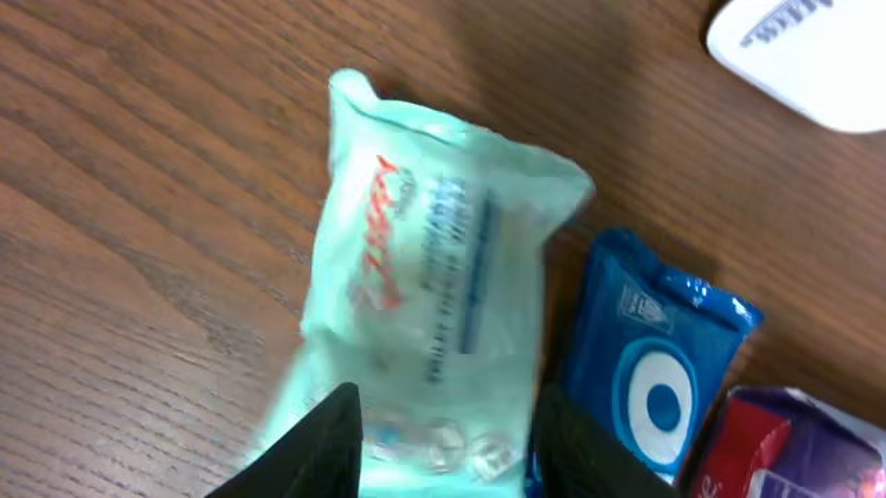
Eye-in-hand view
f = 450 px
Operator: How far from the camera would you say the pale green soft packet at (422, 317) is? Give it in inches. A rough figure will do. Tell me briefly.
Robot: The camera is 5 inches from the pale green soft packet at (422, 317).
